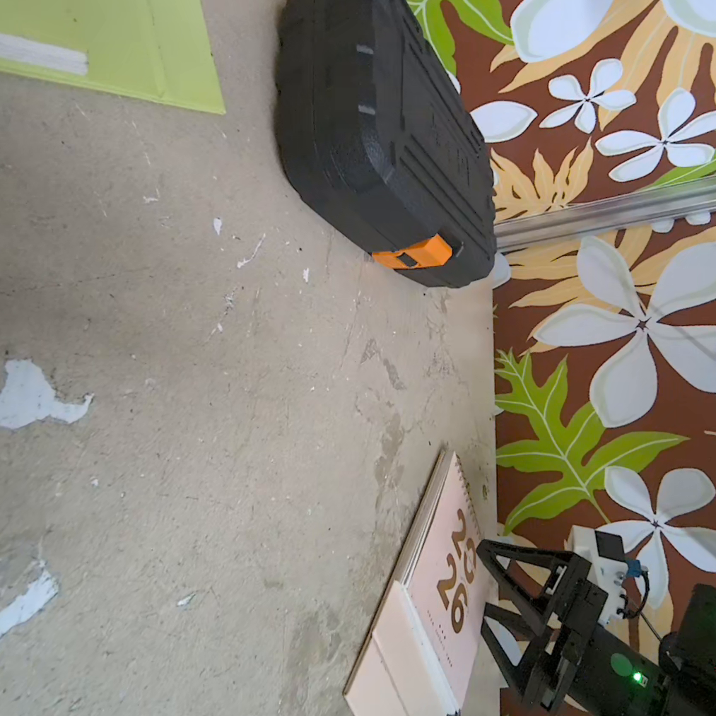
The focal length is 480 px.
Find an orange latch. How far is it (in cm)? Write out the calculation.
Location: (425, 255)
Endpoints: (384, 265), (450, 247)
Apparent size = sqrt((450 - 384)^2 + (265 - 247)^2) = 68 px
True size ≈ 5.1 cm
Depth = focal length * true size / apparent size = 480 * 5.1 / 68 = 36.0 cm
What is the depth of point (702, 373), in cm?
57.8
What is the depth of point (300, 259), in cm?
29.0
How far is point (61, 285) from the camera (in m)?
0.168
